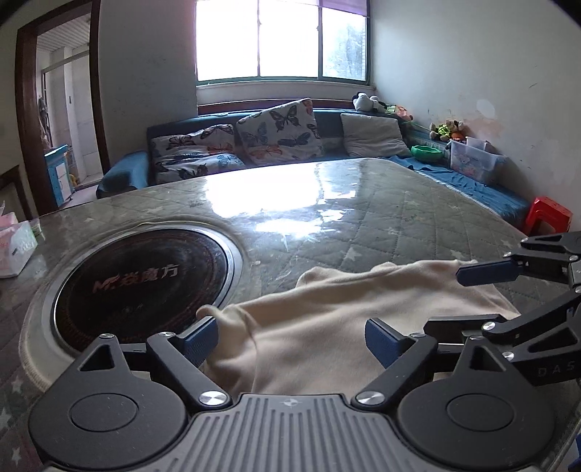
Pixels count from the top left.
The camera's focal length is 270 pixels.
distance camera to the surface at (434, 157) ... 6.0 feet
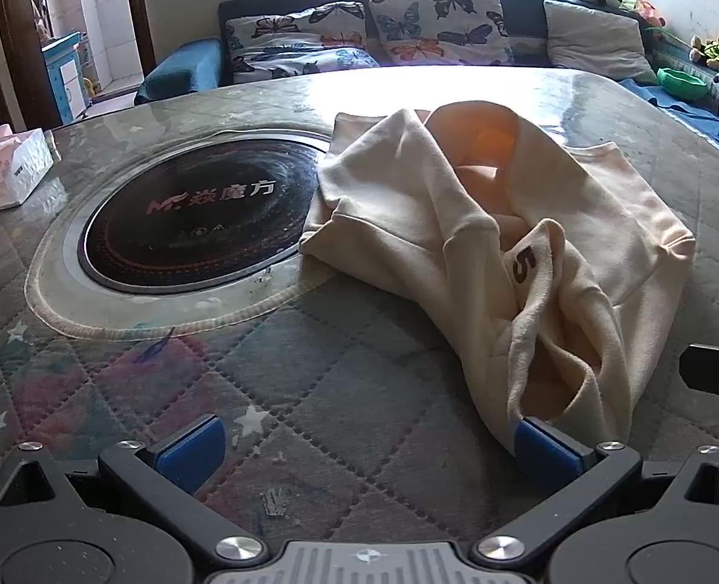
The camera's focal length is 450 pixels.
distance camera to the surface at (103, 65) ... 10.9 feet
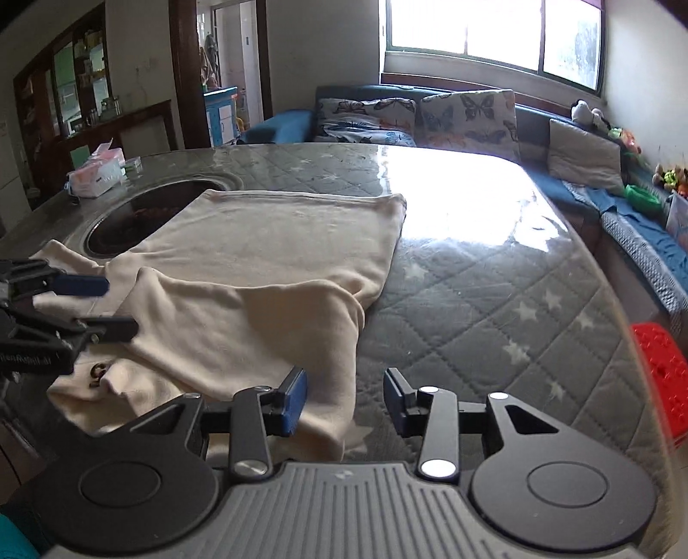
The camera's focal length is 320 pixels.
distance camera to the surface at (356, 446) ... 0.5 feet
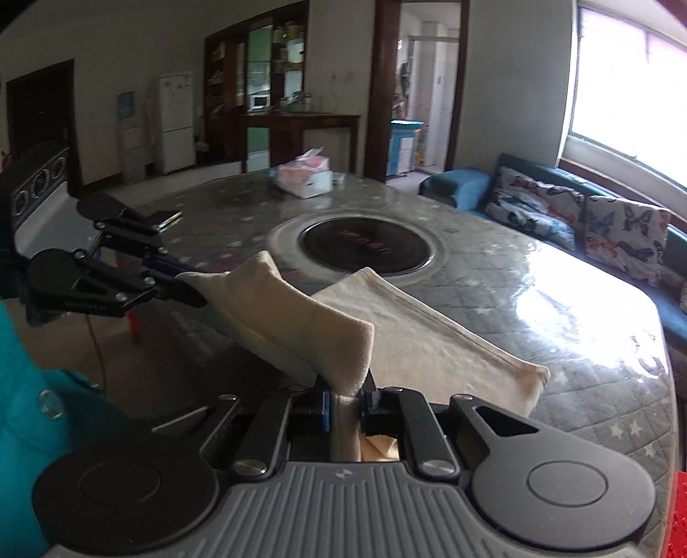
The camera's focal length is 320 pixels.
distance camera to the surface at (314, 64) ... 8.2 feet
